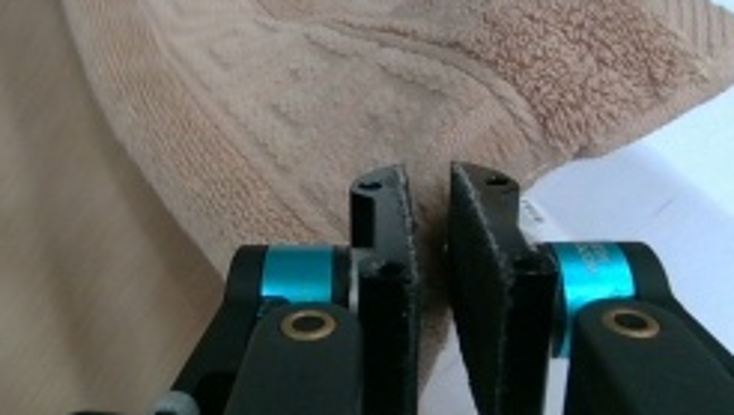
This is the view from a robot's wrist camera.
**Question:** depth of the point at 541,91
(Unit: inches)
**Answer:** 6.3 inches

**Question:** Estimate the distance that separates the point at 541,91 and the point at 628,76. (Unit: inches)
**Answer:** 0.8 inches

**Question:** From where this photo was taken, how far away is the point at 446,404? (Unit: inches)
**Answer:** 7.4 inches

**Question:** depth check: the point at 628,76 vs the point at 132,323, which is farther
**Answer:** The point at 132,323

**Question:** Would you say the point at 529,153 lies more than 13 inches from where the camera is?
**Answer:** No

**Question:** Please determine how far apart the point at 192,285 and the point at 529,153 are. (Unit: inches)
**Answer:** 4.7 inches

